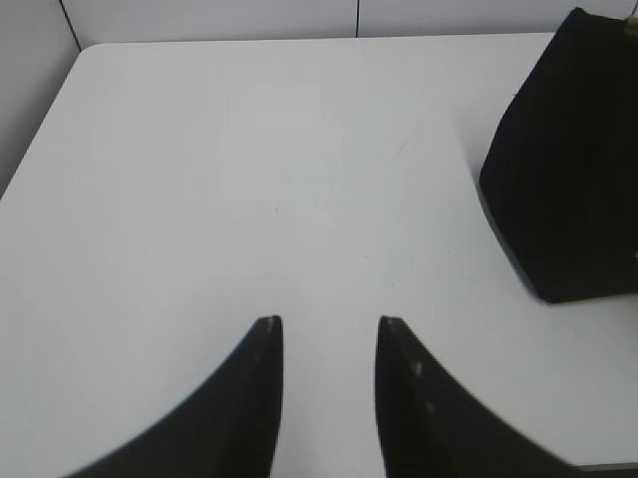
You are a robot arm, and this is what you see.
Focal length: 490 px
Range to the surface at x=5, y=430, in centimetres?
~31.6 cm.
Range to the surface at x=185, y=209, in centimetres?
~45.1 cm.
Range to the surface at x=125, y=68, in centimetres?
~61.8 cm.
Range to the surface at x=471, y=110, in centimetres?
~56.2 cm.
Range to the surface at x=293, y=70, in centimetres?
~61.9 cm.
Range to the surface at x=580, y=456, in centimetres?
~30.7 cm.
